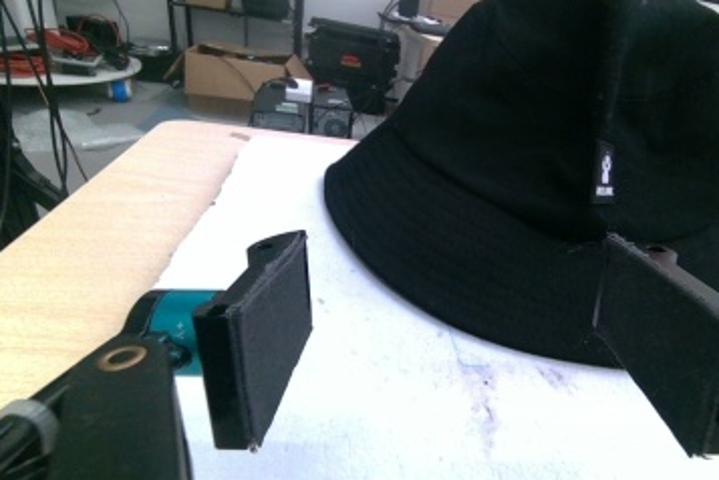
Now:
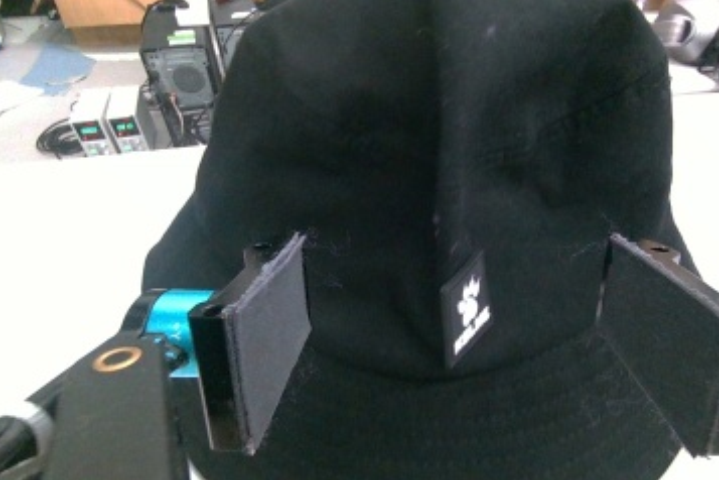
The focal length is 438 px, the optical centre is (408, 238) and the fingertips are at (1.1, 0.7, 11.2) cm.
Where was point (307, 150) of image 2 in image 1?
[494, 81]
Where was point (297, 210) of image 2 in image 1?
[473, 123]
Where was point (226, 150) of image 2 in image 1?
[439, 76]
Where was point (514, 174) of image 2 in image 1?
[632, 120]
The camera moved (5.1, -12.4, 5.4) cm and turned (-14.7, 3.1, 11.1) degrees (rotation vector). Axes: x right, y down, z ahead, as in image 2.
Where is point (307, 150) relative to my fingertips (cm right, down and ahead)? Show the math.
Match in image 1: (494, 81)
Lens distortion: small
With the camera's turn undone = (494, 81) rotated by (14.7, -3.1, -11.1) degrees = (432, -74)
Disparity in y = -74 − 150 = -224 px
Pixels from centre = -74 − 238 = -312 px
Depth = (focal length × move down − pixels from centre × move ahead) ÷ disparity = (438 × (-12.4) − (-312) × 5.4) ÷ (-224) = (-5431.2 − (-1684.8)) ÷ (-224) = -3746.4 ÷ (-224) = 16.7 cm
Right of the camera = (x − centre x) × depth ÷ focal length = (307 − 408) × 16.7 ÷ 438 = -3.9 cm
Down from the camera = (y − centre y) × depth ÷ focal length = (150 − 238) × 16.7 ÷ 438 = -3.4 cm
From the fingertips = (right, down, depth) − fingertips = (-3.9, -3.4, 16.7) − (1.1, 0.7, 11.2) = (-5.0, -4.1, 5.5) cm
Would the fingertips close on that exact spot? no
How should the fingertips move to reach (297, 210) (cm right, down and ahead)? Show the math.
Match in image 1: (473, 123)
Lens distortion: small
With the camera's turn undone = (473, 123) rotated by (14.7, -3.1, -11.1) degrees = (417, -17)
Disparity in y = -17 − 210 = -227 px
Pixels from centre = -17 − 238 = -255 px
Depth = (focal length × move down − pixels from centre × move ahead) ÷ disparity = (438 × (-12.4) − (-255) × 5.4) ÷ (-227) = (-5431.2 − (-1377)) ÷ (-227) = -4054.2 ÷ (-227) = 17.9 cm
Right of the camera = (x − centre x) × depth ÷ focal length = (297 − 408) × 17.9 ÷ 438 = -4.5 cm
Down from the camera = (y − centre y) × depth ÷ focal length = (210 − 238) × 17.9 ÷ 438 = -1.1 cm
From the fingertips = (right, down, depth) − fingertips = (-4.5, -1.1, 17.9) − (1.1, 0.7, 11.2) = (-5.6, -1.8, 6.7) cm
Would the fingertips close on that exact spot? no
